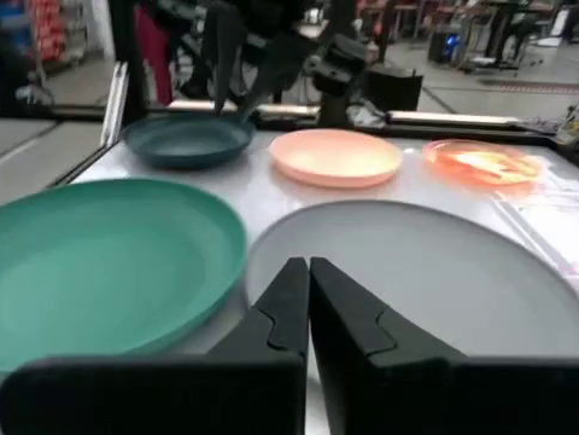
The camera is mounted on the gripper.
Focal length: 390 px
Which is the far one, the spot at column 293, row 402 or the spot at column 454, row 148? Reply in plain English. Checking the spot at column 293, row 402 against the spot at column 454, row 148, the farther from the camera turns out to be the spot at column 454, row 148.
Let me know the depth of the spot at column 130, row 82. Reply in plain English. The spot at column 130, row 82 sits 68.8 cm from the camera.
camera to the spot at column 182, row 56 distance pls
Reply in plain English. The distance from the camera to the spot at column 182, row 56 is 68.7 cm.
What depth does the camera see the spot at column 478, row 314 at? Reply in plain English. In this image, the depth of the spot at column 478, row 314 is roughly 31.2 cm.
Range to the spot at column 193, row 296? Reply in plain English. Measured from the camera, the spot at column 193, row 296 is 32.4 cm away.
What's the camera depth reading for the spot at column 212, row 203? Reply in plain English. The depth of the spot at column 212, row 203 is 39.6 cm.
